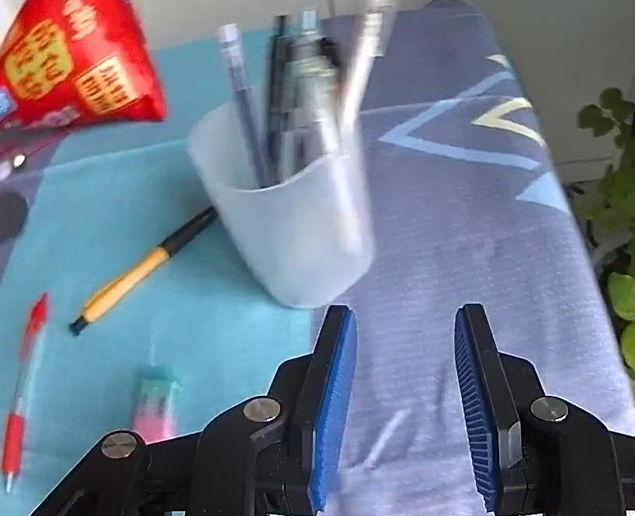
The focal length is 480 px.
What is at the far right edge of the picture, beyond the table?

A leafy green plant

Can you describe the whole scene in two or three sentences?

A translucent white cup full of pens stands on a table covered with a teal and purple-grey cloth, with a couple of loose pens and a small pink and green item lying nearby. A shiny red packet with yellow lettering sits at the upper left, and a leafy green plant is visible beyond the table on the right. Two black gripper fingers with blue pads reach in from the bottom.

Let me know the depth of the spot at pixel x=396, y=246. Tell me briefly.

27.1 centimetres.

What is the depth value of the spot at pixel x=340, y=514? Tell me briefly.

About 19.1 centimetres.

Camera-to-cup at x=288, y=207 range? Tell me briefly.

Roughly 19.3 centimetres from the viewpoint.

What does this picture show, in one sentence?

A robot gripper with blue-padded fingers is held open over a cloth-covered table that has a cup of pens, some loose pens and a red packet on it.

